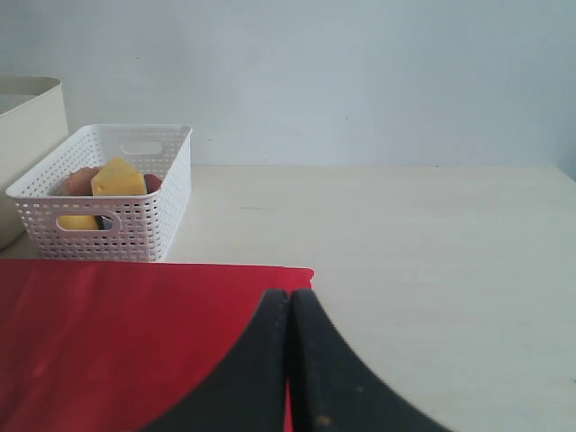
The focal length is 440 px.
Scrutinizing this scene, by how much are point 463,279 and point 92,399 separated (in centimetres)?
35.3

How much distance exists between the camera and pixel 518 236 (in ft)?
1.734

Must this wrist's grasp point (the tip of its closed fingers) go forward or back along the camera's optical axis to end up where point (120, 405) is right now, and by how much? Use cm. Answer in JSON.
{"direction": "forward", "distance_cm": 19.5}

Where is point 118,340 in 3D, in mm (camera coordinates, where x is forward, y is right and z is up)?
(367, -138, -117)

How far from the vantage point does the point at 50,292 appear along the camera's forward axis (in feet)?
1.363

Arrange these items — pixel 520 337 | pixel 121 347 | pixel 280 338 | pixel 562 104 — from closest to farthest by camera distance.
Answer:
1. pixel 280 338
2. pixel 121 347
3. pixel 520 337
4. pixel 562 104

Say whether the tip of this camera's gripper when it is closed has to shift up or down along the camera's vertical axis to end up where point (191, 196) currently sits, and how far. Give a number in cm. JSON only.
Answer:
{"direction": "up", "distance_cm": 3.7}

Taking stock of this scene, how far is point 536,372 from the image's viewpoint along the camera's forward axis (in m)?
0.355

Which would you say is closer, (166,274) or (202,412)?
(202,412)

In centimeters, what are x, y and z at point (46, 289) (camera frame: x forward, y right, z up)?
(42.0, -22.5, -8.5)

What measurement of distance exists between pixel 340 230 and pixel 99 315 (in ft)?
0.915

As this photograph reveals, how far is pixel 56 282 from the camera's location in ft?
1.399

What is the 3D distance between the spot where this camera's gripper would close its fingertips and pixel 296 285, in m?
0.309

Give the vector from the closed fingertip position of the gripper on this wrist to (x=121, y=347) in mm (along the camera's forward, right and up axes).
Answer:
(241, -135, -86)

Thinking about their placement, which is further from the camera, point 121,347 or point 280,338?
point 121,347

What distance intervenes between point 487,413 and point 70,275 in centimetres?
37.8

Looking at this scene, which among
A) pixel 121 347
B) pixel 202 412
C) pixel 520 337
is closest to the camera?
pixel 202 412

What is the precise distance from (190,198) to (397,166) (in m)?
0.328

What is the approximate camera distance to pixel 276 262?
1.573ft

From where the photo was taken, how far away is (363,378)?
0.249 ft

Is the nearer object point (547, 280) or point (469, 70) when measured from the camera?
point (547, 280)

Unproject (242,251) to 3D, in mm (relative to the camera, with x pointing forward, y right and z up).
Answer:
(497, -49, -59)

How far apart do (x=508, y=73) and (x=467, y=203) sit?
20.0cm

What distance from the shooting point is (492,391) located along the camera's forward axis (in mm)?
340

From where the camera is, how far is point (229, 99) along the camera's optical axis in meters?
0.657

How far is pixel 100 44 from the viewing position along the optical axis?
0.622m

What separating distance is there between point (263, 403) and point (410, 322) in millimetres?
364
